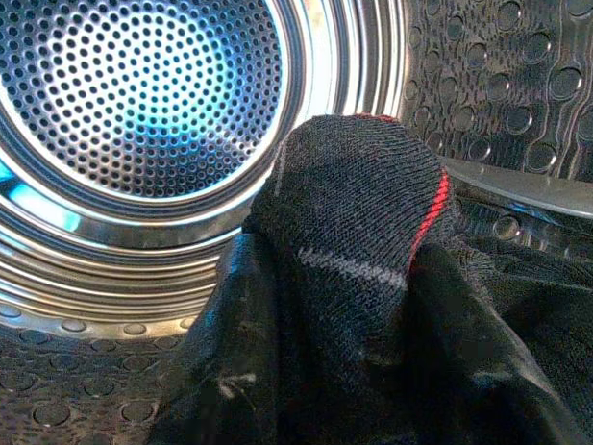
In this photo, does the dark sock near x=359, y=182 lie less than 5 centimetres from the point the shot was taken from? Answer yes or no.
No.

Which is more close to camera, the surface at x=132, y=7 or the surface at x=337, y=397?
The surface at x=337, y=397.

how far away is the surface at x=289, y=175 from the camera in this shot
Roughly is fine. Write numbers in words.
Eight centimetres.

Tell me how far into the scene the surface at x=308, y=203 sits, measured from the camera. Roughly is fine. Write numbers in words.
Seven centimetres.

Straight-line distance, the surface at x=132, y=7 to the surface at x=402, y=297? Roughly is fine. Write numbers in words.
Forty-six centimetres.

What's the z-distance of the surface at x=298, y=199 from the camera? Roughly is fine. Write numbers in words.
Seven centimetres.

